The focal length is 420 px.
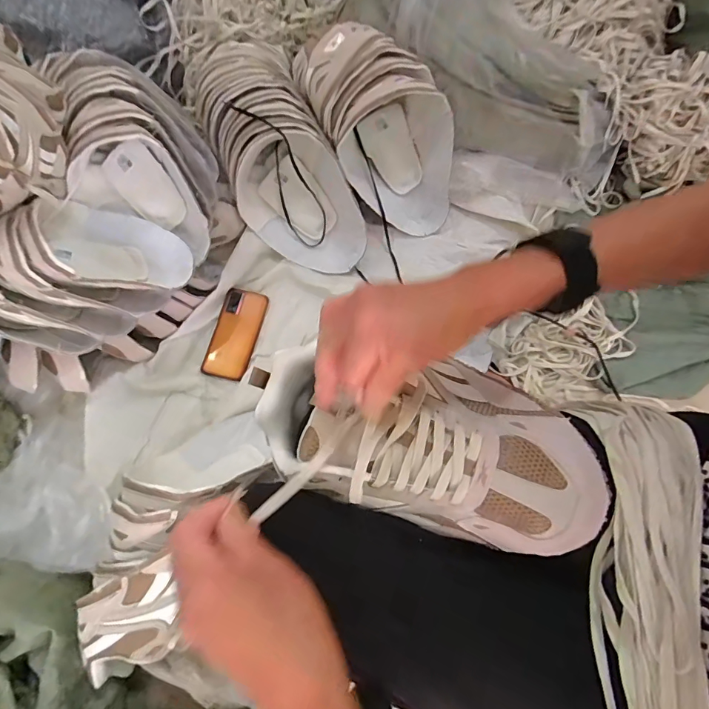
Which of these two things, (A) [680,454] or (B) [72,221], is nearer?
(A) [680,454]

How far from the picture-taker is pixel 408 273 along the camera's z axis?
30.73 inches

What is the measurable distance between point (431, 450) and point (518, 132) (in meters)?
0.676

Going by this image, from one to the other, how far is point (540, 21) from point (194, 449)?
90.2cm

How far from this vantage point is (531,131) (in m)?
0.742

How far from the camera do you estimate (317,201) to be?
75.9 cm

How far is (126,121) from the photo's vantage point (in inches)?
23.90

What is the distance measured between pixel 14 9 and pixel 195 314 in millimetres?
652

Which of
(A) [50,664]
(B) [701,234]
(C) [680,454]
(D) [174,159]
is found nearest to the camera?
(B) [701,234]

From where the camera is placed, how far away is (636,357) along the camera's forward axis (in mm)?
709

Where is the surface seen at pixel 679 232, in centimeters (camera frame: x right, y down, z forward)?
(19.1, -7.1, 24.6)

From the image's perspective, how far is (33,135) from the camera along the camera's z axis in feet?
1.717

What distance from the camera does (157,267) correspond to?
2.184 feet

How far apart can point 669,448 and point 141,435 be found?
0.716 m

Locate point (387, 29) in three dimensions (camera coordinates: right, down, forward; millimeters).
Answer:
(61, -596, 776)

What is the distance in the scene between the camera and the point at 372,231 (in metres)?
0.802

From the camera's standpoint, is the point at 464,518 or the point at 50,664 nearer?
the point at 464,518

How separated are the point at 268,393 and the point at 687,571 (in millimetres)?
329

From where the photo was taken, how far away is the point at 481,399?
1.110ft

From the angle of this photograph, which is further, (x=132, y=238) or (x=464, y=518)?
(x=132, y=238)

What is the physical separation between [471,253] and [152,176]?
0.553 metres

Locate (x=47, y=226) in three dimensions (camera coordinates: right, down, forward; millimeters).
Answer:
(-462, -192, 639)

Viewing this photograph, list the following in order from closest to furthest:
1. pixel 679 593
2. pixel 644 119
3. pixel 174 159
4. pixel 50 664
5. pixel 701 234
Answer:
pixel 701 234 < pixel 679 593 < pixel 50 664 < pixel 174 159 < pixel 644 119
